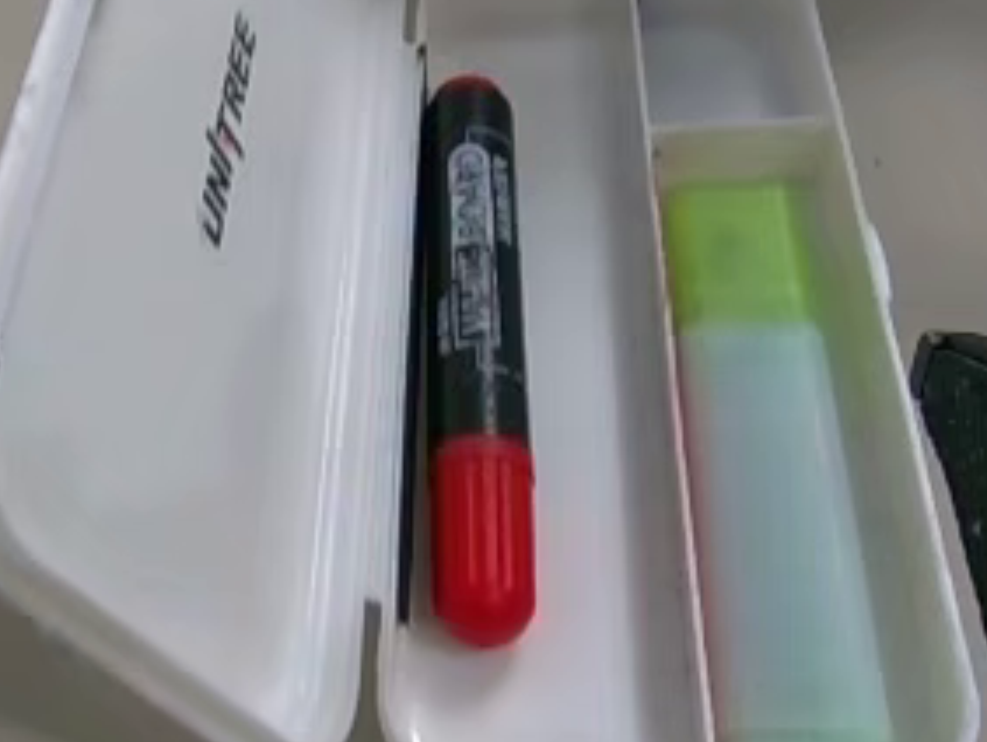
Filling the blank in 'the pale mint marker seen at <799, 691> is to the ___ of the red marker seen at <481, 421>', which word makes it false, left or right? left
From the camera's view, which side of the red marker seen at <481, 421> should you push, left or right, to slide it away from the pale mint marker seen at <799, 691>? right
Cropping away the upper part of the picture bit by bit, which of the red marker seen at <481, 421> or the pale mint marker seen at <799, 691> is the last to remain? the pale mint marker
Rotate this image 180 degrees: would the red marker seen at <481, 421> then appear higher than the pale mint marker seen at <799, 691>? no
